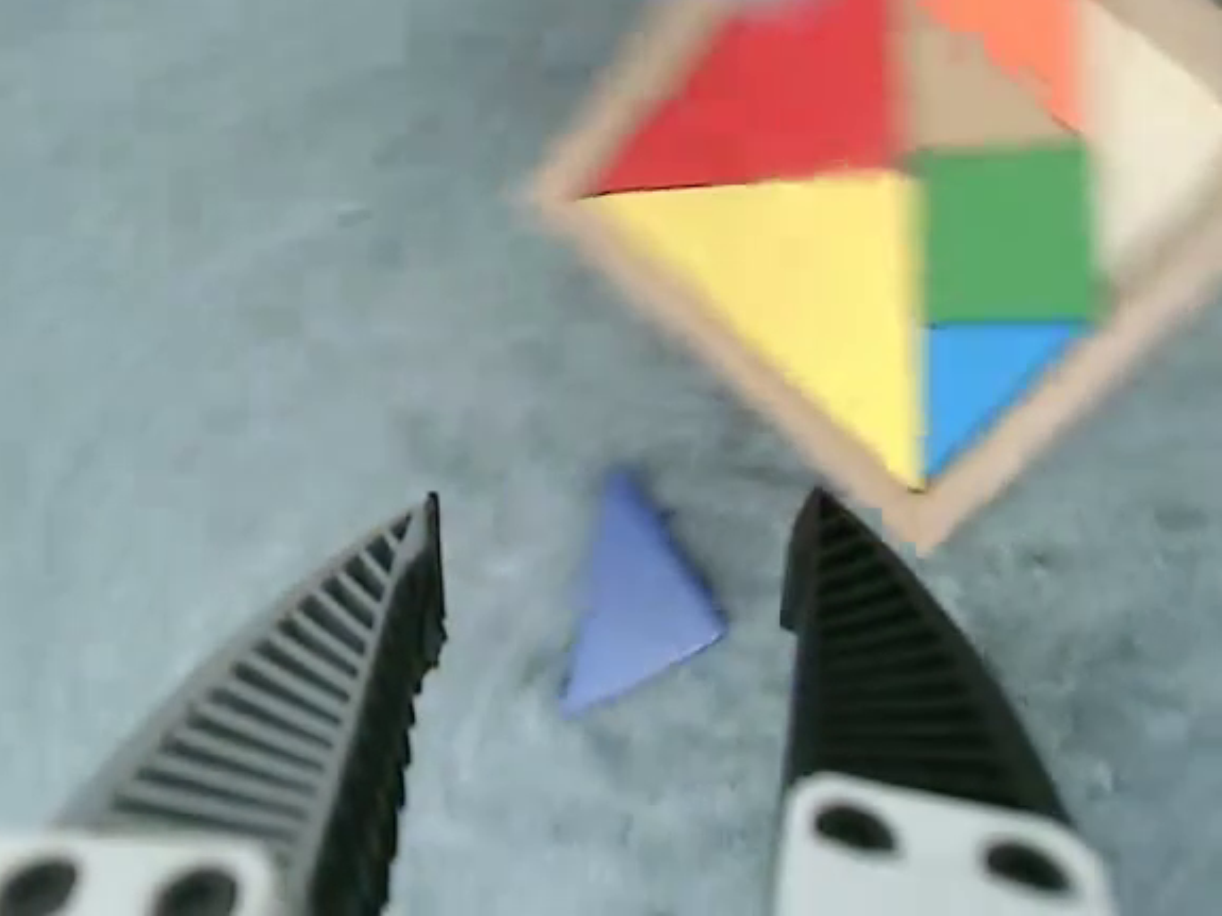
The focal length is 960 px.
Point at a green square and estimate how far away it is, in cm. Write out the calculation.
Pixel: (1006, 224)
Edge pixels: (1001, 150), (1014, 320)
Size in the image = sqrt((1014 - 1001)**2 + (320 - 150)**2) = 170 px
Actual size ~ 3.4 cm
Depth = focal length * actual size / size in the image = 960 * 3.4 / 170 = 19.2 cm
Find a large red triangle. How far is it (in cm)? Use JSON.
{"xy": [785, 98], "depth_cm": 20.0}
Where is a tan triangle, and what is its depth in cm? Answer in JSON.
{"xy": [963, 103], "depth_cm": 19.3}
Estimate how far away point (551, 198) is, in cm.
21.4
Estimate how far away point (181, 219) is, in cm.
24.9
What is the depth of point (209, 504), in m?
0.258
